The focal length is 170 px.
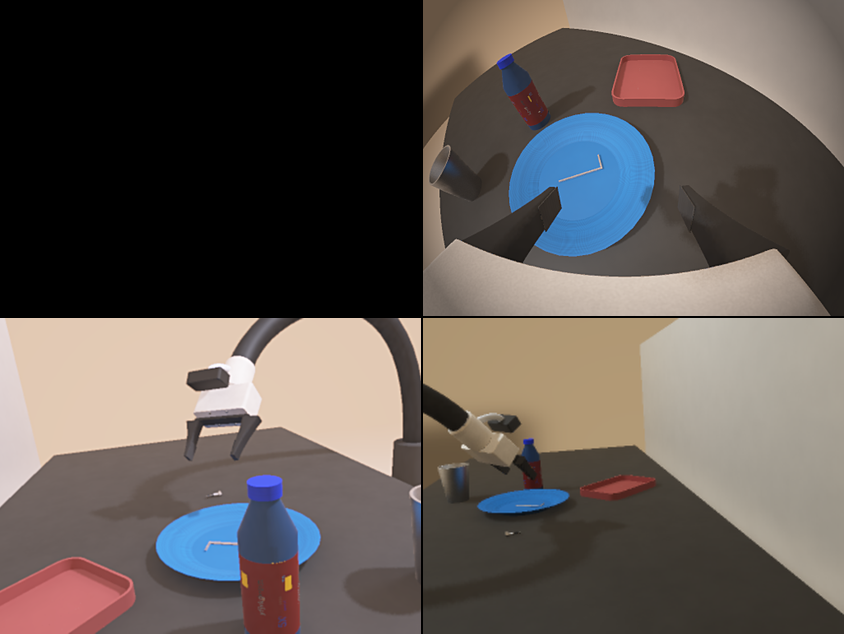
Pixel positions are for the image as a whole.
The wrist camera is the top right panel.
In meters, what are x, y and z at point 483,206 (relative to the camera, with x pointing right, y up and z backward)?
(-0.285, -0.093, -0.228)

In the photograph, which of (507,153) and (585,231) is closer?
(585,231)

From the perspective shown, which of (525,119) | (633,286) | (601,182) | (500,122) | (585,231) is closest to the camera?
(633,286)

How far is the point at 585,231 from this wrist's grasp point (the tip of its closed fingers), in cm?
11.6

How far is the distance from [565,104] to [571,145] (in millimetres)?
129

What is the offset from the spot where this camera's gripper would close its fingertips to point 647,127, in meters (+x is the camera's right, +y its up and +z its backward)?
(0.034, 0.081, -0.178)

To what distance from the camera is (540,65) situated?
0.503 meters

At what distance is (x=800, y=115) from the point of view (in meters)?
0.308

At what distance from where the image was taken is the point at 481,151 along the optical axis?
30.3 cm

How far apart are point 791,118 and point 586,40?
2.527ft

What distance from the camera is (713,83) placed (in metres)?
0.359

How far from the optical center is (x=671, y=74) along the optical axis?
0.377 m

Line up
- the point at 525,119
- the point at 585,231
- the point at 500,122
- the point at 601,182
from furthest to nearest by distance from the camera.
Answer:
the point at 500,122
the point at 525,119
the point at 601,182
the point at 585,231

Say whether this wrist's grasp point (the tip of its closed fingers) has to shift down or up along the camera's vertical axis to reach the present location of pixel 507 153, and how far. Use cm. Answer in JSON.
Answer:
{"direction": "up", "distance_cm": 3.7}

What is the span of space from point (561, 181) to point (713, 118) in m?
0.286

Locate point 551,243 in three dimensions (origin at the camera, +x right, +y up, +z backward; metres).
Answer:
(-0.103, -0.109, -0.181)

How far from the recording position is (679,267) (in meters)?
0.174

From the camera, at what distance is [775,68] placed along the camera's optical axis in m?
0.298

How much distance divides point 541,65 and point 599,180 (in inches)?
21.21

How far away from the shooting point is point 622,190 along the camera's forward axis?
0.227 metres

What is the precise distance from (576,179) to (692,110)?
0.790 feet

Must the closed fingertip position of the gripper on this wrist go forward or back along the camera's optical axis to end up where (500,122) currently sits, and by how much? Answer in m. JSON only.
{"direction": "forward", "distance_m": 0.234}

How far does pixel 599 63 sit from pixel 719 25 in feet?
1.203

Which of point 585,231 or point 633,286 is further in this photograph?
point 585,231

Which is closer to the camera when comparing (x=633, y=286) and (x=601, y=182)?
(x=633, y=286)

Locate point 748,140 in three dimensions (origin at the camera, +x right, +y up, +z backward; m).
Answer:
(0.212, 0.032, -0.264)

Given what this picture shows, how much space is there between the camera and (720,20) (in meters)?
0.322
